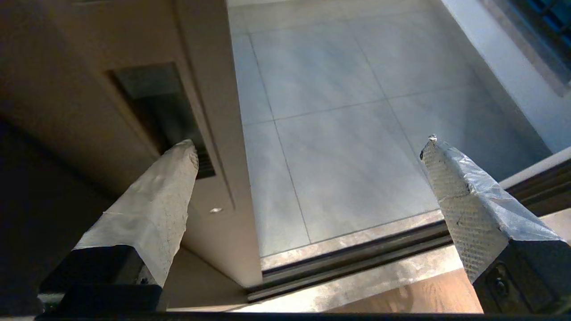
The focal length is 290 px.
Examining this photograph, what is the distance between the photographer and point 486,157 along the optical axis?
1.32m

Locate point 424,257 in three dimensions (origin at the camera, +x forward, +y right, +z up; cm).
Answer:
(109.2, 53.1, -36.2)

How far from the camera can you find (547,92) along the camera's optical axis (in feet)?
4.00

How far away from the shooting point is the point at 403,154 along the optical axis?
1.31 m

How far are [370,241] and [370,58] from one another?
962mm

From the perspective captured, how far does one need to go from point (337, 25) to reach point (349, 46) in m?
0.16

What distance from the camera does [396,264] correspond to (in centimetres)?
107.4

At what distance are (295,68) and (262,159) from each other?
21.02 inches

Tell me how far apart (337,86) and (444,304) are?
103.3 centimetres

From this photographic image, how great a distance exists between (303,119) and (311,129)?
65mm

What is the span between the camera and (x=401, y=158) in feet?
4.26

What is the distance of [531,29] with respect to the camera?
1.24m

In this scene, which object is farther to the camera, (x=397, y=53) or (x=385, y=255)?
(x=397, y=53)

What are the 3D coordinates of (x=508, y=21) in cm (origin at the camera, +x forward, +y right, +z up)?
(126.9, 99.4, 62.7)

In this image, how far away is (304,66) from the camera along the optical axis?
1.48m

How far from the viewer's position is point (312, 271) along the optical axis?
107.5 cm

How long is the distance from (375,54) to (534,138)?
2.785 ft

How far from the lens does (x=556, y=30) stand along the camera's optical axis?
1.20m

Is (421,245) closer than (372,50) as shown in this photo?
Yes

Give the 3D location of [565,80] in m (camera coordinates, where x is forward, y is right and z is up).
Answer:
(1.162, 1.142, 0.332)
